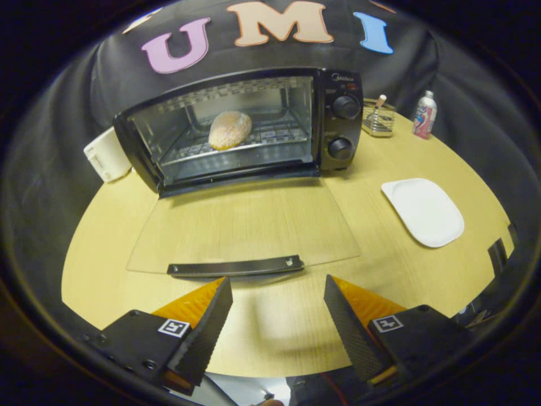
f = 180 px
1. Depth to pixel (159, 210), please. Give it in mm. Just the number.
312
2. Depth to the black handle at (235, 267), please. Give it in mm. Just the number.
196
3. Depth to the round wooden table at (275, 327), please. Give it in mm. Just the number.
159
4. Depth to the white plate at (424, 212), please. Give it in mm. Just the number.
222
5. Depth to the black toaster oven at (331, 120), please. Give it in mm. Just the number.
217
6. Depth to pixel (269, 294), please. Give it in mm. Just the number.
189
